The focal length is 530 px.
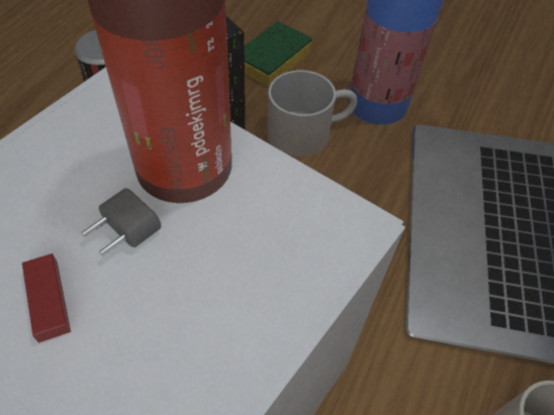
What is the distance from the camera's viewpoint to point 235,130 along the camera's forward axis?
39.0 centimetres

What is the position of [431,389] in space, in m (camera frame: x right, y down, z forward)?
(0.157, 0.186, 0.551)

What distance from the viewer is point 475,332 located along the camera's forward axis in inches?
22.71

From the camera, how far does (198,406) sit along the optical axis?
0.273m

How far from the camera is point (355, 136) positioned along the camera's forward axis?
0.756 m

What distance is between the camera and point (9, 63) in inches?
32.47

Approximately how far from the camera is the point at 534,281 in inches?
24.25

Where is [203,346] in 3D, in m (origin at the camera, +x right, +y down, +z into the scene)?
(-0.041, 0.077, 0.292)

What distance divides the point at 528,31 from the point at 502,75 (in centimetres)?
13.0

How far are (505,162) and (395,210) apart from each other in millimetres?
169

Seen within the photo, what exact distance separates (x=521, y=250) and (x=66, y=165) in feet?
1.702

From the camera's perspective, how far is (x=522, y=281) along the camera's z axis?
61.6 cm

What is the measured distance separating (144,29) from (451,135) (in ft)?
1.932

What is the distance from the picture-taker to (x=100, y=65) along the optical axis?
0.670 m

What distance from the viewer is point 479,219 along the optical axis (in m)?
0.665

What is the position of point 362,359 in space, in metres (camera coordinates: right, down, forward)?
(0.090, 0.161, 0.566)

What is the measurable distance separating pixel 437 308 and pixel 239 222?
13.19 inches
